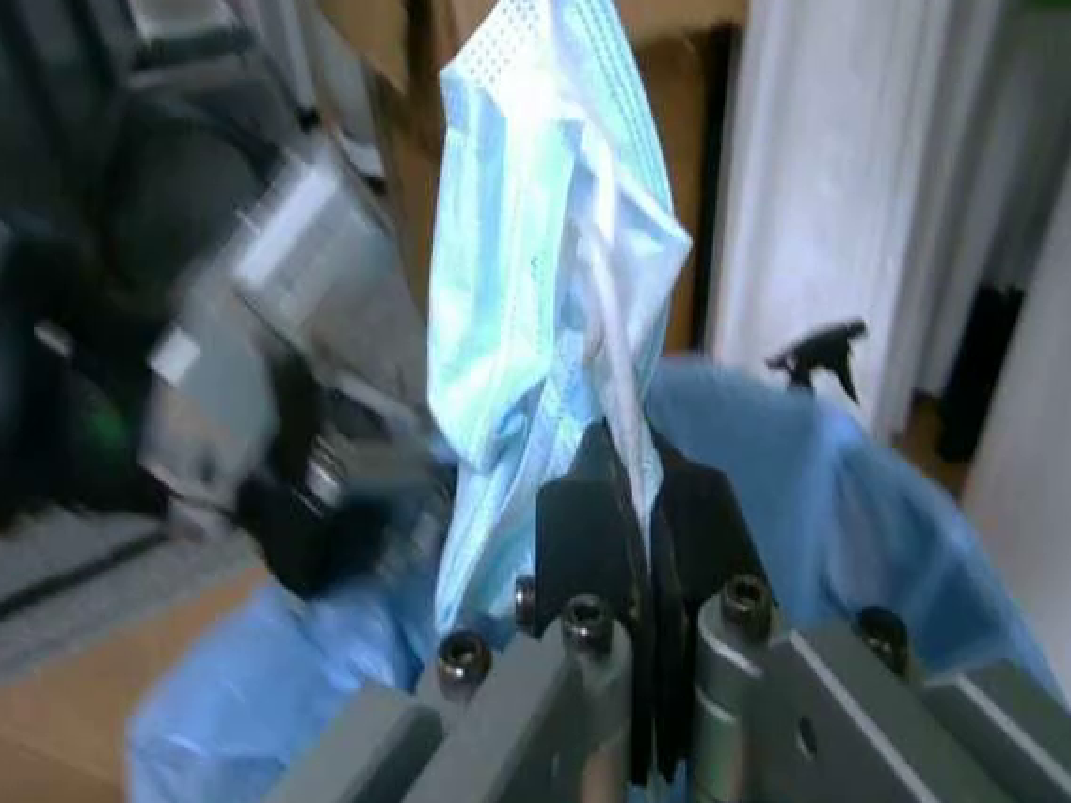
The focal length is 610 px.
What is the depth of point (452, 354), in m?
0.129
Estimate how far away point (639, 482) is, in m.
0.117
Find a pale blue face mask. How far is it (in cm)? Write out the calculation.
Pixel: (563, 245)
Endpoints: (429, 310), (665, 321)
Span in the image = sqrt((665 - 429)**2 + (321 - 310)**2) = 236 px
Real span ~ 5.0 cm
Depth = focal length * real span / span in the image = 610 * 5.0 / 236 = 12.9 cm
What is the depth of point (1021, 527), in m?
0.506
